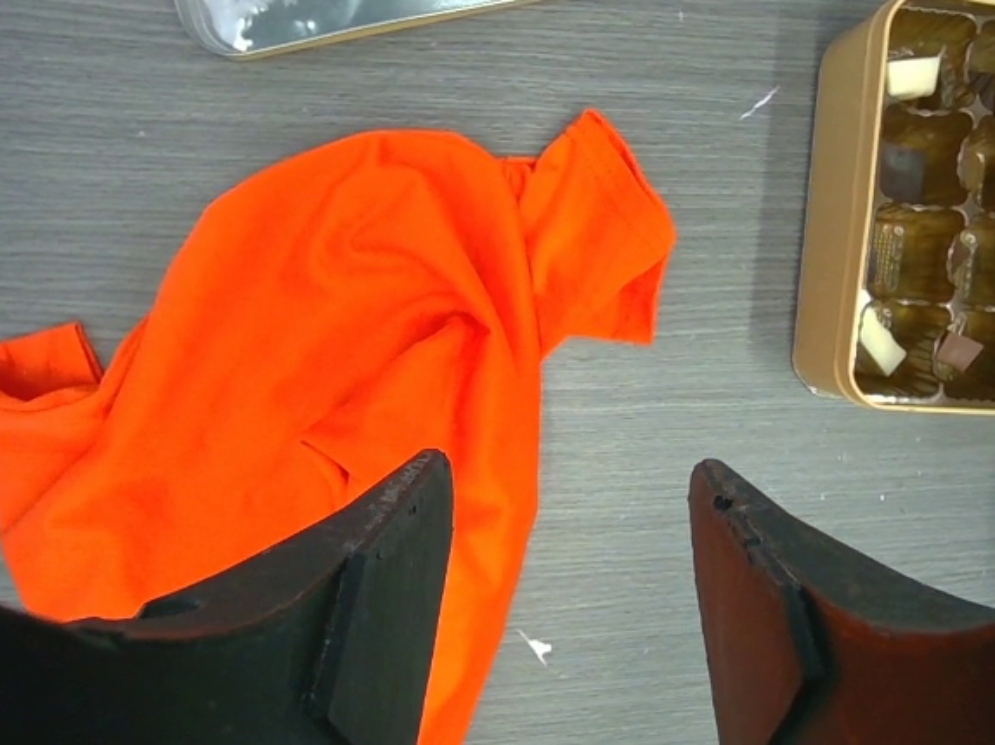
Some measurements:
Keeping the gripper fixed, to line up with it the metal tray at column 260, row 6 would have to be pushed in this view to the right.
To align with the gripper, the orange cloth at column 394, row 269 must be shifted in the image frame to the right.
The vertical direction in the picture that takes the metal tray at column 260, row 6 to the orange cloth at column 394, row 269 is down.
